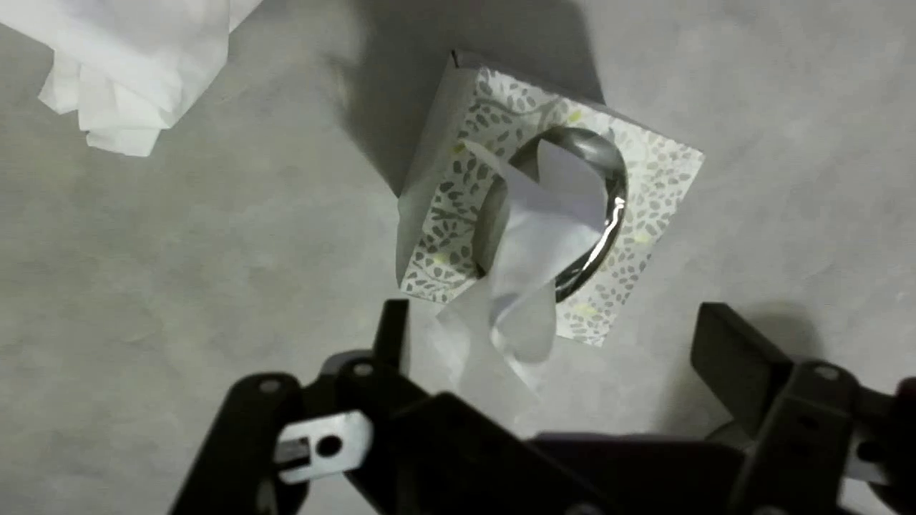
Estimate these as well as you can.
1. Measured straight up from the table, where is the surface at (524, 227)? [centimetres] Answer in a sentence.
Relative to the table, the height of the surface at (524, 227) is 20.3 cm.
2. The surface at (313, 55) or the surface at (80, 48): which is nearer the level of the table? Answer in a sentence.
Of the surface at (313, 55) and the surface at (80, 48), the surface at (313, 55) is lower.
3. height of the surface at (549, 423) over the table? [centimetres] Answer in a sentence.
The surface at (549, 423) is 0.0 cm above the table.
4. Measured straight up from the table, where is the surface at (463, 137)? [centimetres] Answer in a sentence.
Measured up from the table, the surface at (463, 137) is at 13.3 cm.
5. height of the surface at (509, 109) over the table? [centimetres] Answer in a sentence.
The surface at (509, 109) is 13.3 cm above the table.
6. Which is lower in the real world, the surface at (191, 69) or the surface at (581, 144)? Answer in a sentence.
The one that's lower is the surface at (191, 69).
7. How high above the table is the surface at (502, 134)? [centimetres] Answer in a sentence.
Measured up from the table, the surface at (502, 134) is at 13.3 cm.
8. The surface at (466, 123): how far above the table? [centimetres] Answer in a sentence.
Measured up from the table, the surface at (466, 123) is at 13.3 cm.
